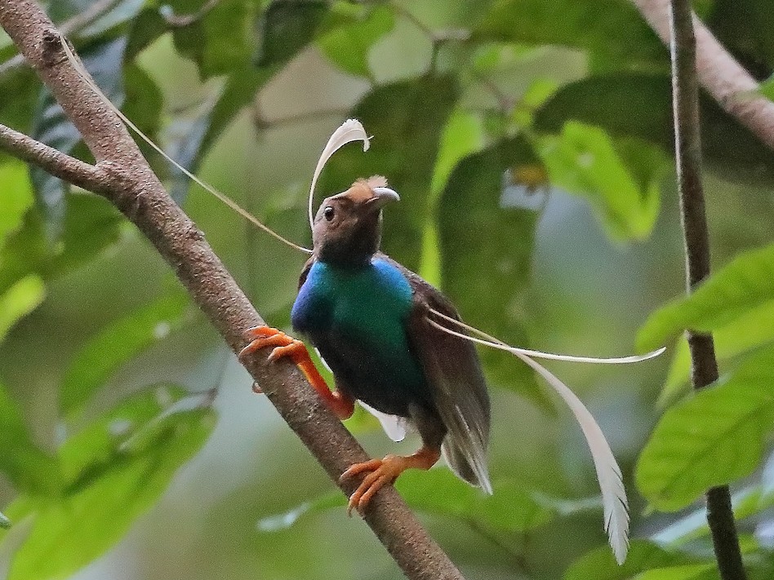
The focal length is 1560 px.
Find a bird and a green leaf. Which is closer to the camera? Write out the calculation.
Bird: pixel (384, 346), depth ~ 95.0 cm
Green leaf: pixel (656, 126), depth ~ 116.8 cm
Depths: 95.0 < 116.8
Answer: bird
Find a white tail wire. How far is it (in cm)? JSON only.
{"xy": [591, 438], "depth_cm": 84.6}
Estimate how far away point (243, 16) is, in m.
1.223
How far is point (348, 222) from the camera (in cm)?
93.2
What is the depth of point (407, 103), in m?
1.190
